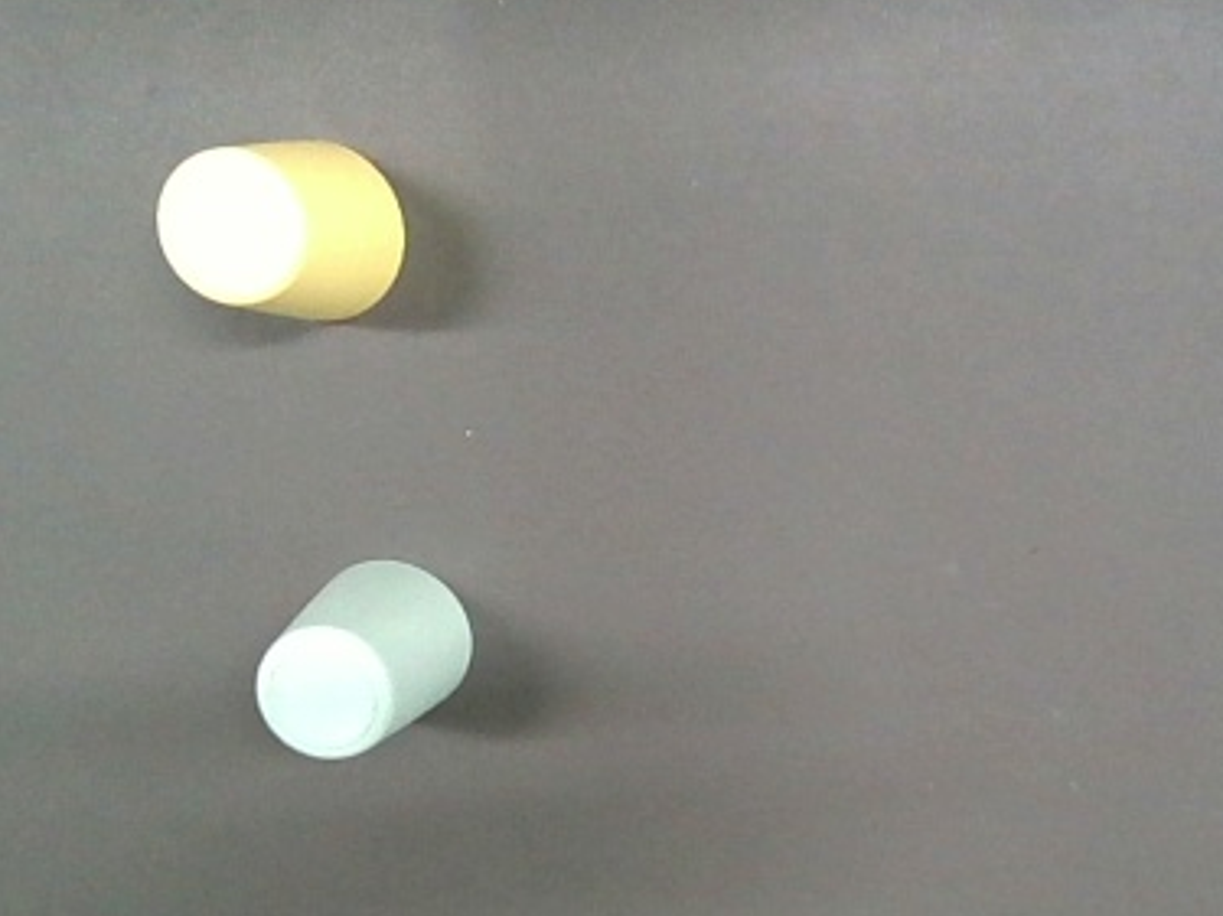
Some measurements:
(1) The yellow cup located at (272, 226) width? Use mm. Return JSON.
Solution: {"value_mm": 63}
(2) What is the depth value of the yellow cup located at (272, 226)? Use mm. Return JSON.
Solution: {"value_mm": 464}
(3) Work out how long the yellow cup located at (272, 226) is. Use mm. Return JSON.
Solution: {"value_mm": 101}
